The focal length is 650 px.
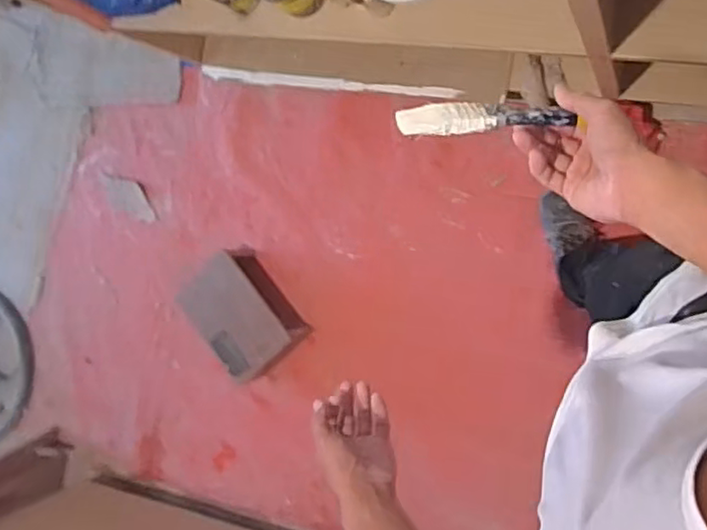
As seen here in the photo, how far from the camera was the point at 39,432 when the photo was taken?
2124 mm

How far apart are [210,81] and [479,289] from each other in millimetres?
893

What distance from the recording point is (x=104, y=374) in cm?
200.1

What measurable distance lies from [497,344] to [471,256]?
0.221m

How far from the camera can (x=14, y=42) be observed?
2.141 m

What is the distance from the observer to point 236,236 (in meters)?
1.864

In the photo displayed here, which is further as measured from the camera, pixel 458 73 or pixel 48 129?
pixel 48 129

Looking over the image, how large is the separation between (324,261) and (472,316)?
16.18 inches

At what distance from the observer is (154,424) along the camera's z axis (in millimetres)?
1949

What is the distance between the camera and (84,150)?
203.1 centimetres

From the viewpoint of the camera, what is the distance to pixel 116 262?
78.50 inches

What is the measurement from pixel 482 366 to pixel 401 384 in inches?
8.59

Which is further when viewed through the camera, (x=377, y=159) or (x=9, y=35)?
(x=9, y=35)

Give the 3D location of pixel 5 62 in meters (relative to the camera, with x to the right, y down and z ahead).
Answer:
(-1.043, -0.631, 2.170)

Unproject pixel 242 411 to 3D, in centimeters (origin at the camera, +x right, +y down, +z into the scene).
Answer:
(-27.6, 38.4, 183.8)

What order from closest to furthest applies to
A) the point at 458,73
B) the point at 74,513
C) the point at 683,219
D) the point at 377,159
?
the point at 683,219 < the point at 458,73 < the point at 377,159 < the point at 74,513

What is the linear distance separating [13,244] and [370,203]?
1.173 m

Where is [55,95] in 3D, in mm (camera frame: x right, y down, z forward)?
(-862, -512, 2081)

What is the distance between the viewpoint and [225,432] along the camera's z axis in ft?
6.143

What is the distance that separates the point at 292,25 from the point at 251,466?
115.8cm

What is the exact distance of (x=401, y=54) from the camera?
57.82 inches

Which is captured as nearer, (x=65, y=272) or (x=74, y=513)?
(x=74, y=513)

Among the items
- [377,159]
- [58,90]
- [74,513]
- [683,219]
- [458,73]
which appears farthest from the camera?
[58,90]
